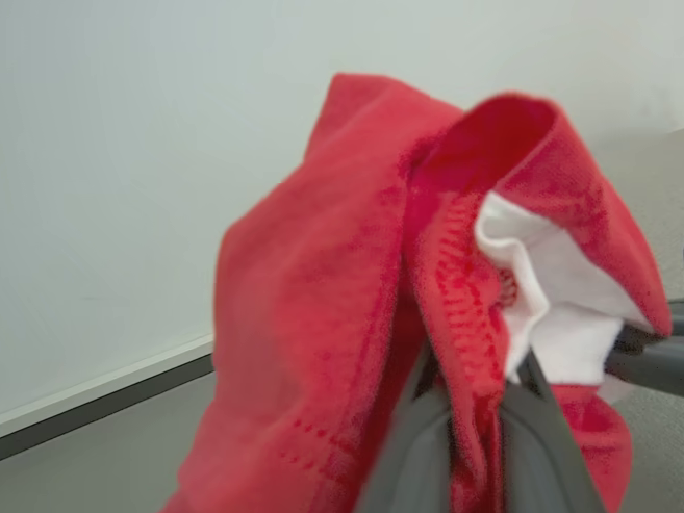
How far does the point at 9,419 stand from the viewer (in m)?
0.72

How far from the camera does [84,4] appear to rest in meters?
0.55

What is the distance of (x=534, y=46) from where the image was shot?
86.7 centimetres

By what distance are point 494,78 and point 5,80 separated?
26.04 inches

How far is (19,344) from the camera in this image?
26.91 inches

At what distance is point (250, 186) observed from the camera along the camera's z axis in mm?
732

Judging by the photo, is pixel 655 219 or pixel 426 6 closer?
pixel 655 219

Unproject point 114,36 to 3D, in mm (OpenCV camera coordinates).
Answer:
(-223, -220, 577)

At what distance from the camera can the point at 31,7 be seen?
1.756 feet

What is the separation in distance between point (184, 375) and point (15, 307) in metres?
0.24

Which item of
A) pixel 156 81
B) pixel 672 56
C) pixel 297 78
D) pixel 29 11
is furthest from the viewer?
pixel 672 56

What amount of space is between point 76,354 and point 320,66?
48.6 centimetres

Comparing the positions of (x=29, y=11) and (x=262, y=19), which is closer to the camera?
(x=29, y=11)

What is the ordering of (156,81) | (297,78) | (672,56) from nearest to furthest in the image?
1. (156,81)
2. (297,78)
3. (672,56)

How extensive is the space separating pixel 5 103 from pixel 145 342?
0.34 metres

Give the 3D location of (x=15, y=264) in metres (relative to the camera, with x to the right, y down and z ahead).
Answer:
(-0.349, 0.011, 0.638)

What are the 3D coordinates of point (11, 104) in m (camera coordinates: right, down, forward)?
(-0.309, -0.145, 0.564)

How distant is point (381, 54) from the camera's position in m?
0.73

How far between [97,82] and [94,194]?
0.404 feet

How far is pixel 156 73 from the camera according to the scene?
61.3 cm

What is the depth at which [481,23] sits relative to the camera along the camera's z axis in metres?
0.79

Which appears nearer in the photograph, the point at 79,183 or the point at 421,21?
the point at 79,183

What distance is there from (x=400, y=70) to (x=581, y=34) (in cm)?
43.0
